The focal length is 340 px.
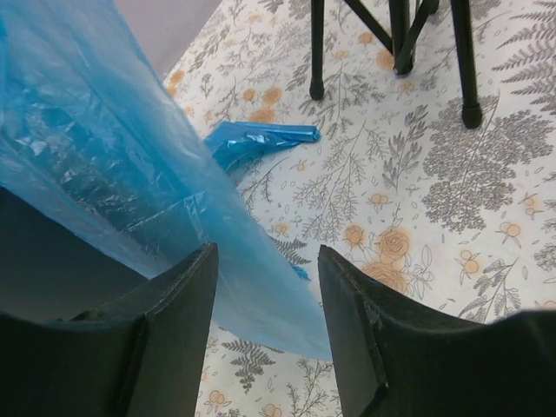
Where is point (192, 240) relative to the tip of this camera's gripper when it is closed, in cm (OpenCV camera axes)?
(-3.5, -0.5, 0.7)

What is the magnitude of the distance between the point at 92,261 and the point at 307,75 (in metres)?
0.360

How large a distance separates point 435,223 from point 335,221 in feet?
0.314

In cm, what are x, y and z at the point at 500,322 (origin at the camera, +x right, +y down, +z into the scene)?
(2.5, 1.2, 3.7)

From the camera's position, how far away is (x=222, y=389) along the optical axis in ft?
1.093

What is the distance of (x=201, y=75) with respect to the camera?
21.66 inches

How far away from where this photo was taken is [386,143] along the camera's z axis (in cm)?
37.2

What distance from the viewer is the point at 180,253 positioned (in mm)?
159

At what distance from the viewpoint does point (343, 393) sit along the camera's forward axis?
0.319 feet

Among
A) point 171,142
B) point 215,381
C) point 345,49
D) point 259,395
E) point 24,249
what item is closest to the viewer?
point 171,142

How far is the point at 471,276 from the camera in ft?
0.953

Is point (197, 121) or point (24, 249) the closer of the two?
point (24, 249)

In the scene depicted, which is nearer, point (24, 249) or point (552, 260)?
point (24, 249)

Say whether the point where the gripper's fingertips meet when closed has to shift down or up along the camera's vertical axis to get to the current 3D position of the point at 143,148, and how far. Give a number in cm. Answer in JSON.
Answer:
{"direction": "up", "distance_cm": 4.3}

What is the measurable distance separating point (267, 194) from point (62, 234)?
239 millimetres

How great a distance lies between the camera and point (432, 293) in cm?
29.7

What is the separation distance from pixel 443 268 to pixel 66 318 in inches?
11.98

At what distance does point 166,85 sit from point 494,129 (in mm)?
486

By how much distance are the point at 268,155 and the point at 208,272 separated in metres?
0.318

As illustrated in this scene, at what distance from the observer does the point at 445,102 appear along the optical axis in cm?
36.5

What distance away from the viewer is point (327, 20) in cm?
48.7

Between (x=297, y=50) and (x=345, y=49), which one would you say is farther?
(x=297, y=50)

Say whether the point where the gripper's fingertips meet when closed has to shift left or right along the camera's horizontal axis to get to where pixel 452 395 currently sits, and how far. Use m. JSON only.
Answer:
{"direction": "right", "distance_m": 0.026}

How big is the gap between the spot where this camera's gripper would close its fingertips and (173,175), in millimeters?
52

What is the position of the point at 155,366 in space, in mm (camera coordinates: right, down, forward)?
(-24, 32, 69)

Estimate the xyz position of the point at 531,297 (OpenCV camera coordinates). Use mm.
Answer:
(207, 68, 268)

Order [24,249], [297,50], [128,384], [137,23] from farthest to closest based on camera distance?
[137,23] → [297,50] → [24,249] → [128,384]
